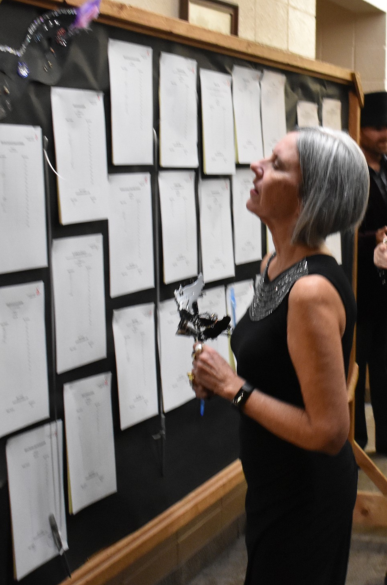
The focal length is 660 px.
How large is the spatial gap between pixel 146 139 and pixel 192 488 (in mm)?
1017

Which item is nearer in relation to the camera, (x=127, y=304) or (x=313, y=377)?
(x=313, y=377)

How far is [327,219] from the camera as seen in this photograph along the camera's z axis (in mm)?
1329

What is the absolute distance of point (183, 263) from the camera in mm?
1881

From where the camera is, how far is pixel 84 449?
160 centimetres

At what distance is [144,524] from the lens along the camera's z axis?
70.1 inches

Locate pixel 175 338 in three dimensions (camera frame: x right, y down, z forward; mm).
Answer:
(-52, 131, 1872)

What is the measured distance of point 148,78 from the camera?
5.54ft

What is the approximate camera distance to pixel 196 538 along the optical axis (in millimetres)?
2510

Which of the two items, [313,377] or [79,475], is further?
[79,475]

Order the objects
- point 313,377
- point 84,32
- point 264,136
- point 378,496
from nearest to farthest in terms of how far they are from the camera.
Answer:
point 313,377, point 84,32, point 264,136, point 378,496

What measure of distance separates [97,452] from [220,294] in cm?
67

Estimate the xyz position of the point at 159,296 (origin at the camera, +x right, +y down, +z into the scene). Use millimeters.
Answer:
(-91, 10, 1806)

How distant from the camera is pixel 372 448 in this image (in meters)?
3.76

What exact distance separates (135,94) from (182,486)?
1093 mm

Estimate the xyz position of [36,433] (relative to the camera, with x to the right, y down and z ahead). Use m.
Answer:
(-0.35, 0.31, 1.47)

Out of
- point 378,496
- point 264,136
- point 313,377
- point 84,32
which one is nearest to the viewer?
point 313,377

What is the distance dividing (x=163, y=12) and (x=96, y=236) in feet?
3.85

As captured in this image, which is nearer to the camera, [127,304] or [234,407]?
[234,407]

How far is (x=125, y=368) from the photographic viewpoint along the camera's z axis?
5.59ft

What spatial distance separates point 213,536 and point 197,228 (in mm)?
1332

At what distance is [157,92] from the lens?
5.67ft

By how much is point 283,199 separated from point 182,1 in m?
1.39
